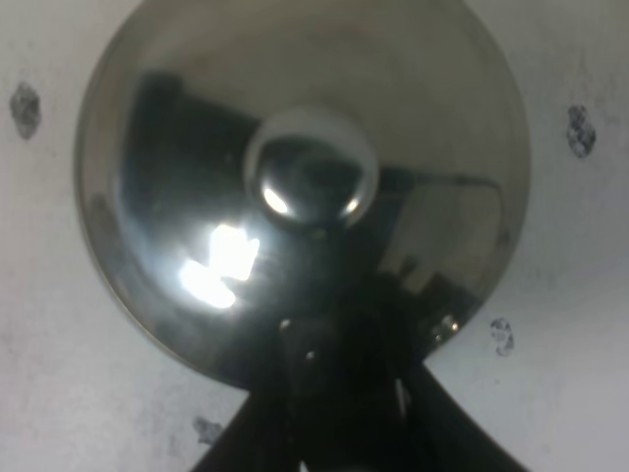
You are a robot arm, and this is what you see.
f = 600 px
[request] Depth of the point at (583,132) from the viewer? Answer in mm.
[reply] 185 mm.
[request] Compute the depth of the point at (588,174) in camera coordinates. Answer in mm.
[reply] 186 mm.
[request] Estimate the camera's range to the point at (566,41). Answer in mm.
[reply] 183 mm.
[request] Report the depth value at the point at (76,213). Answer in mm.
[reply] 186 mm.
